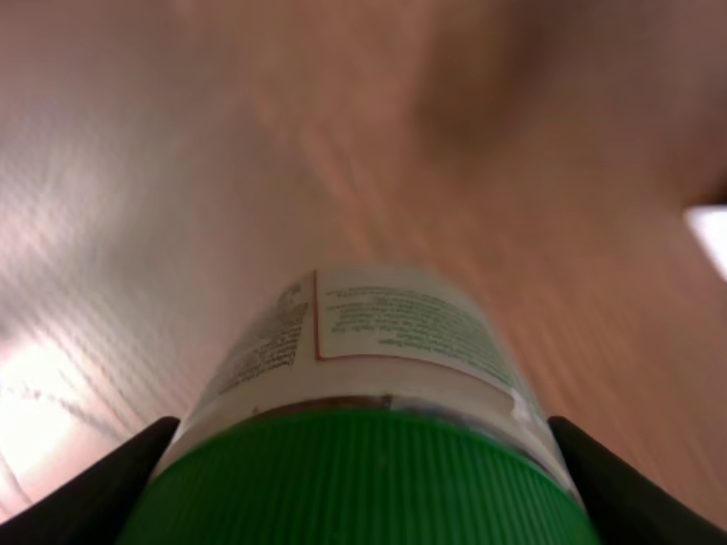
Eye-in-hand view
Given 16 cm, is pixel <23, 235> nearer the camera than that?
No.
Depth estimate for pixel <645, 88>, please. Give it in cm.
Its depth is about 31.0 cm.
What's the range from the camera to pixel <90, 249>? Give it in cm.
Approximately 26.2 cm.
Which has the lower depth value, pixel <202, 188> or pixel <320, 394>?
Pixel <320, 394>, it seems.
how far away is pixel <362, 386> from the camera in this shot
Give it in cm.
It's 6.9 cm away.
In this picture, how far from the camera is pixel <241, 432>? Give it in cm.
6.7 cm.
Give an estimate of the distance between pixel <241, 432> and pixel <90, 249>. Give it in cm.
Looks like 23.8 cm.
